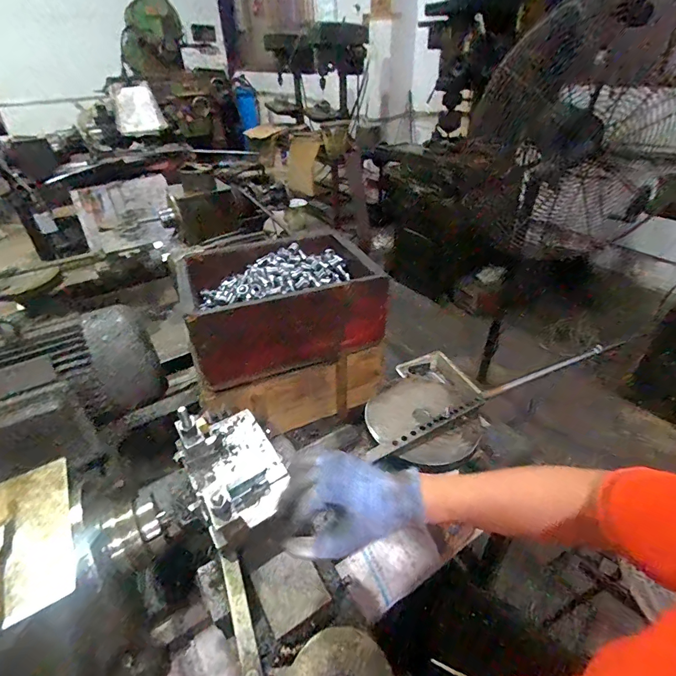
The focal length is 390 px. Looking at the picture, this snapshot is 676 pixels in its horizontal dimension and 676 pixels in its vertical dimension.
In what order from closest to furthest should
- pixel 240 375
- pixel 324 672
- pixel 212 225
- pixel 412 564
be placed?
pixel 324 672 < pixel 412 564 < pixel 240 375 < pixel 212 225

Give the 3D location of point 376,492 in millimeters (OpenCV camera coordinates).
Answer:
(36, 143, 360)

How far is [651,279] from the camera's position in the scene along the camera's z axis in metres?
0.621

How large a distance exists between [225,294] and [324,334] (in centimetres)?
20.5

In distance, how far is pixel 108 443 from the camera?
26.13 inches

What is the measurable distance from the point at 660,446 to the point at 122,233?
4.562 feet

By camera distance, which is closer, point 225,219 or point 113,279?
point 113,279

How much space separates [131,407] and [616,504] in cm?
68.5

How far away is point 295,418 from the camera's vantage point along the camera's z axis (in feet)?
2.608

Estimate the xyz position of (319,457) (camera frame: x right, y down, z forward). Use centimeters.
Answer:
(-1.9, 12.4, 39.9)

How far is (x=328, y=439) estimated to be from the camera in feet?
2.089

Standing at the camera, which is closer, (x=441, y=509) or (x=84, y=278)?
(x=441, y=509)

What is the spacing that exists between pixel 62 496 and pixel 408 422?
46.8cm

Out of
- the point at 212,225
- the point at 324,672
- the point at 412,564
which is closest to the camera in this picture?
the point at 324,672

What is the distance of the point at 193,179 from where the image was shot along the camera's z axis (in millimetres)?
1271

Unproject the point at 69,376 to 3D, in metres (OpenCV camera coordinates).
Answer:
(-0.420, 0.059, 0.605)

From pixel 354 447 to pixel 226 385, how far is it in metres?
0.251

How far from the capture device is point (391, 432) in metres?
0.624

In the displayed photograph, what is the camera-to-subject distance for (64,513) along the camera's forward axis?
1.241ft

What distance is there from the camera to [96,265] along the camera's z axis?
1.171m

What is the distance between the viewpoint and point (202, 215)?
1279mm

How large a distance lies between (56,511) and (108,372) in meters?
0.296

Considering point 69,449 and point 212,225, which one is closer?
point 69,449
